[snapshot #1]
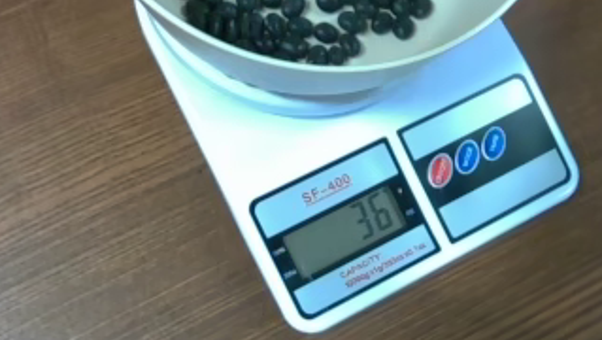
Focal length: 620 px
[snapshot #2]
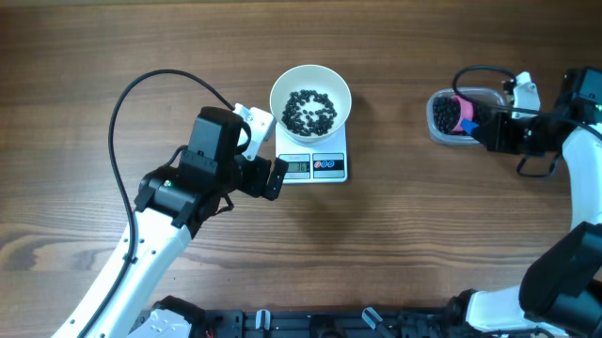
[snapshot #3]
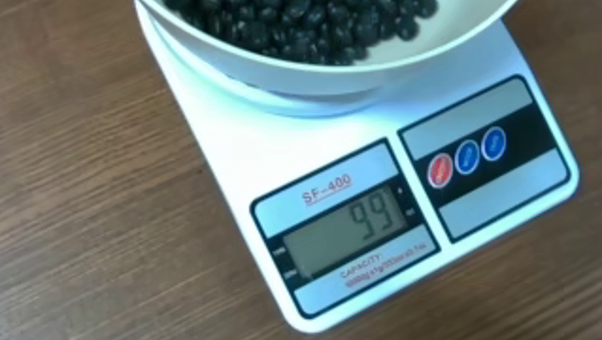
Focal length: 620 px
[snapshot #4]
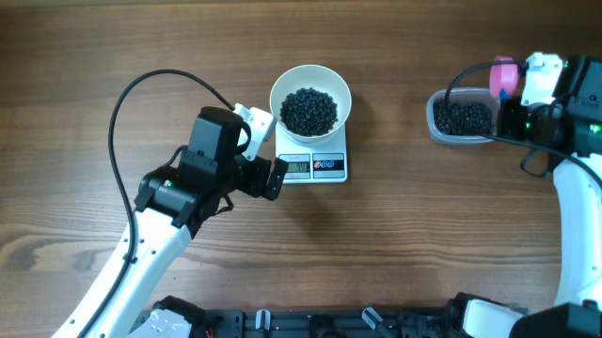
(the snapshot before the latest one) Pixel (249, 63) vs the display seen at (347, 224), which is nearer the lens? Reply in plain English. Pretty sure it's pixel (249, 63).
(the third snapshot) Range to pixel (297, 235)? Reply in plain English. I'd estimate 26 centimetres.
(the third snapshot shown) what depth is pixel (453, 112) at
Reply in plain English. Maybe 27 centimetres.
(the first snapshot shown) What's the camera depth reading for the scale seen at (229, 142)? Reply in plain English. Roughly 26 centimetres.
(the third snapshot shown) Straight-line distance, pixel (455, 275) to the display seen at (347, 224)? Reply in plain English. It comes to 6 centimetres.
